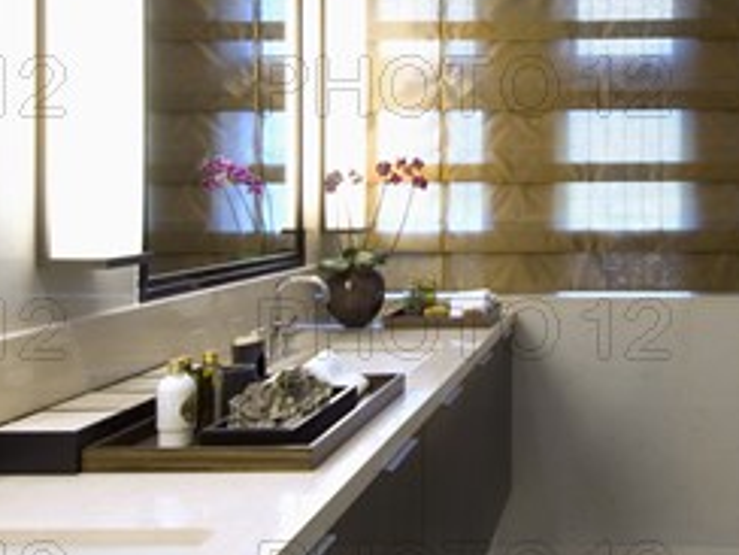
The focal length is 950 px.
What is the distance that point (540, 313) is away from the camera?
11.6 feet

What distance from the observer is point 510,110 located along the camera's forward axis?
3.47 metres

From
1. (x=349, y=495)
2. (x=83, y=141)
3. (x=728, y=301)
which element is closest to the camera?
(x=349, y=495)

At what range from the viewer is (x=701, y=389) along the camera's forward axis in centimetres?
342

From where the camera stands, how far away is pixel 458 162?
139 inches

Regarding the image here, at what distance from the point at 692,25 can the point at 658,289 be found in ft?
3.27

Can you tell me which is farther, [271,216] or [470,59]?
[470,59]

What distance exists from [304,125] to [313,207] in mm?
303

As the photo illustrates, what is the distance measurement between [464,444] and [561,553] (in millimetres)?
1260

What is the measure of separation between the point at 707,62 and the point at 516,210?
35.6 inches

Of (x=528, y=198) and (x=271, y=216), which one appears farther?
(x=528, y=198)

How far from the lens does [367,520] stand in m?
1.67

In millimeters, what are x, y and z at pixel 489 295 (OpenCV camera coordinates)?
(431, 62, 3366)

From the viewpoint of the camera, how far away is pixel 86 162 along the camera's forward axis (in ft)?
6.16

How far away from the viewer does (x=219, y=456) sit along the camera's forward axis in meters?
1.67

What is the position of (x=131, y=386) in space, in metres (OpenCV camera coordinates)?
(-0.46, 0.21, 2.08)

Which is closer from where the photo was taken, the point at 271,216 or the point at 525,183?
the point at 271,216

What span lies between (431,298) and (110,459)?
1.70m

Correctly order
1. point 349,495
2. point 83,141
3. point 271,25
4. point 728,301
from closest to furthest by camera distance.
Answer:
point 349,495, point 83,141, point 271,25, point 728,301

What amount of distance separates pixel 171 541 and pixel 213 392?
0.53 metres

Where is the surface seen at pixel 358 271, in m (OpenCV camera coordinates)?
(-0.02, -0.02, 2.99)

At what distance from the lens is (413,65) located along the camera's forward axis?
354 cm

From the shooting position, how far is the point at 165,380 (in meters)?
1.81
